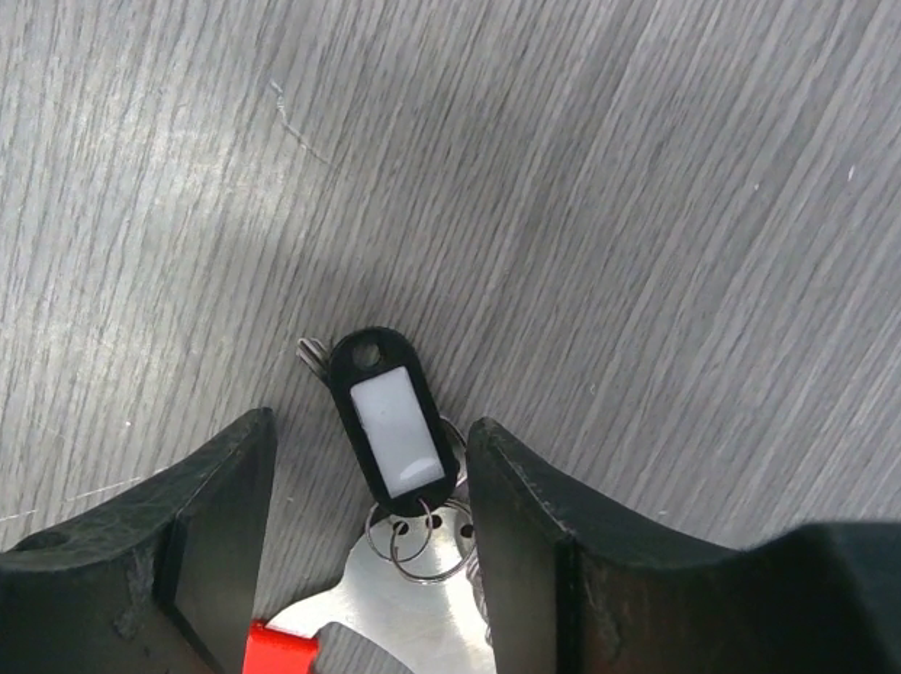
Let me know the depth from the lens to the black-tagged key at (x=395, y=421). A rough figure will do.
I'd say 6 in.
